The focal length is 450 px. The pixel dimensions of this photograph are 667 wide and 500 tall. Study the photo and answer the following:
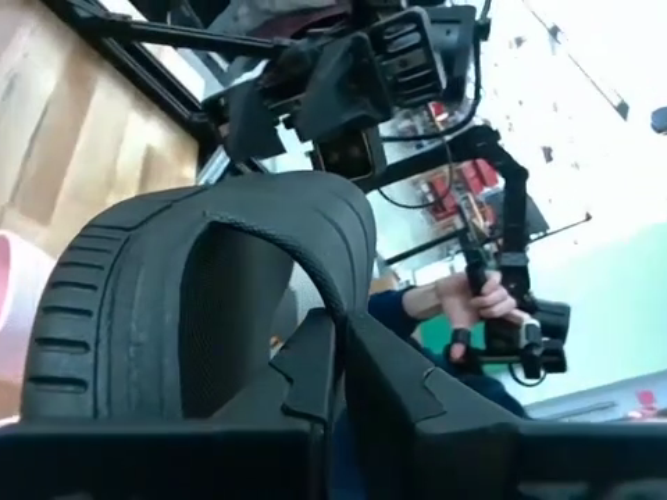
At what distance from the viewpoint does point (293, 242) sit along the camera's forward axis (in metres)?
0.109

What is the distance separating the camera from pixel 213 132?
72.2 cm

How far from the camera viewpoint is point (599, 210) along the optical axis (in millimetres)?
4000

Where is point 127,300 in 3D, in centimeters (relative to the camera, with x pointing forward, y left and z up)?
(9.7, 4.6, -1.1)

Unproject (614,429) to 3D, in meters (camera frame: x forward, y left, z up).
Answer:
(0.037, -0.022, -0.014)

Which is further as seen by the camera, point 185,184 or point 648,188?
point 648,188

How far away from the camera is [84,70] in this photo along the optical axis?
0.551 m

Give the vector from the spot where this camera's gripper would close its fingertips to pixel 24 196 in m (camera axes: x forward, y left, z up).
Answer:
(0.295, 0.295, 0.071)

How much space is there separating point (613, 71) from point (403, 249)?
2466mm

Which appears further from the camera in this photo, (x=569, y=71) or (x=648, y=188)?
(x=569, y=71)

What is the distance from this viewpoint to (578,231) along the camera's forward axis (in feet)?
13.182

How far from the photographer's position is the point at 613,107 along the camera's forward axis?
4165 mm

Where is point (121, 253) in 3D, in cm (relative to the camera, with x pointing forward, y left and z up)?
(10.6, 5.2, -0.1)

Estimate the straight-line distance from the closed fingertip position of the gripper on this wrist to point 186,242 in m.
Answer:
0.046

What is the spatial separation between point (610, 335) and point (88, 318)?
3.762m

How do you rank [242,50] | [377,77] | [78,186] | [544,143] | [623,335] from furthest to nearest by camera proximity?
[544,143] → [623,335] → [242,50] → [78,186] → [377,77]

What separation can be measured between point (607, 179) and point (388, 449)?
4.683m

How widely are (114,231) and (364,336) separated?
0.232 feet

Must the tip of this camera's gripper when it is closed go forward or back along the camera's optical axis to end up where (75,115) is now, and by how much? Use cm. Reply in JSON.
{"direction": "forward", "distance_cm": 39.6}

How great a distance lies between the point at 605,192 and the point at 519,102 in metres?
1.211

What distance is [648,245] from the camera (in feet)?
10.948

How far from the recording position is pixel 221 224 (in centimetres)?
11.9

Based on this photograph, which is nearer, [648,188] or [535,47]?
[648,188]

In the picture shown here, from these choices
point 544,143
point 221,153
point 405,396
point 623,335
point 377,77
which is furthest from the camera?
point 544,143

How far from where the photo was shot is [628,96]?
4113mm

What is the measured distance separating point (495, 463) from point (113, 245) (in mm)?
99

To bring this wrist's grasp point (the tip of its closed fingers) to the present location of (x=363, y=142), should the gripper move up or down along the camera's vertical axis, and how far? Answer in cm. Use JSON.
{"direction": "up", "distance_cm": 10.1}
